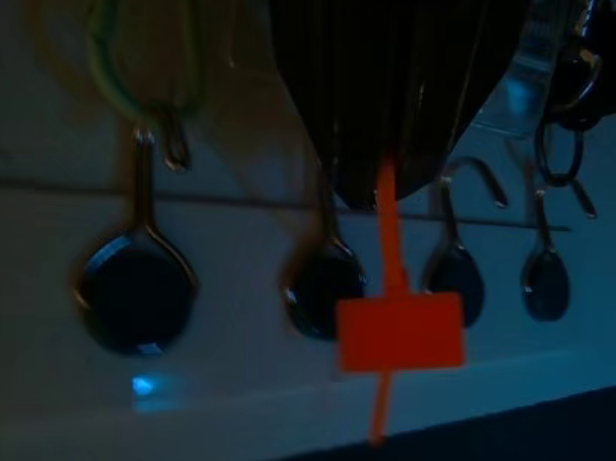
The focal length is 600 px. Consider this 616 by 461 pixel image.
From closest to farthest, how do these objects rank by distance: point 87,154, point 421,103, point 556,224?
point 421,103
point 87,154
point 556,224

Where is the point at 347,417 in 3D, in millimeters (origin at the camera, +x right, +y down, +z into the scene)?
(9, 45, 141)

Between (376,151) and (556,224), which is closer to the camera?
(376,151)

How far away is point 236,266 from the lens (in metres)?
0.124

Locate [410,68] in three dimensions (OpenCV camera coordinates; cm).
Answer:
(1.3, -2.0, 7.7)

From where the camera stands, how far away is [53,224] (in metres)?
0.105

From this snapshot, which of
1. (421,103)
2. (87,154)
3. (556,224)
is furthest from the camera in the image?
(556,224)

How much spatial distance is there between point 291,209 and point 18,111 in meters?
0.055

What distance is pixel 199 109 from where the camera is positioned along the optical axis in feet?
0.384

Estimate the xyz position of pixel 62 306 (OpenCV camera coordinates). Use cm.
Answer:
(-4.3, 1.3, 10.6)

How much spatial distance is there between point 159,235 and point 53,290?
0.069ft

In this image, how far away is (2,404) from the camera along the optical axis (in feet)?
0.330

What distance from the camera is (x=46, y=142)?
0.104m

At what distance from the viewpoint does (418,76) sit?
3.02 inches

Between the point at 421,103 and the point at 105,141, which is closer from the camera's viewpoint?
the point at 421,103

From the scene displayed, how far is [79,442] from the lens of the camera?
108mm

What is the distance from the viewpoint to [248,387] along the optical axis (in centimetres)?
12.6

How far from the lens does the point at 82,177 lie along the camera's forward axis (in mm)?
107

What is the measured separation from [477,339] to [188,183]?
92 millimetres

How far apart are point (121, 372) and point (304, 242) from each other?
1.85 inches

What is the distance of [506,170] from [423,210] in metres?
0.036

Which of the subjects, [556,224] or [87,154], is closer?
[87,154]

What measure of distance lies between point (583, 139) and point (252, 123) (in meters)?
0.113
